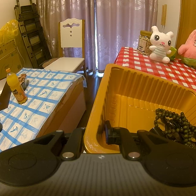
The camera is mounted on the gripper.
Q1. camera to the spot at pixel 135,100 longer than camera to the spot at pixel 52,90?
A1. No

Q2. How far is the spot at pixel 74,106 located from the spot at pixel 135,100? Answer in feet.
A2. Around 2.5 ft.

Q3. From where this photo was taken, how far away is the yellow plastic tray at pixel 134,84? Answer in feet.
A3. 0.8 ft.

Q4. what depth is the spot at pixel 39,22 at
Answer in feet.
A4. The camera is 4.9 ft from the spot at pixel 39,22.

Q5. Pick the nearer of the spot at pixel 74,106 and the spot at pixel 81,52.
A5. Going with the spot at pixel 74,106.

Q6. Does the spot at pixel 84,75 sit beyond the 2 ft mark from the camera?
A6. Yes

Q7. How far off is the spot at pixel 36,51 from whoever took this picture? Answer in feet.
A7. Its depth is about 5.4 ft.

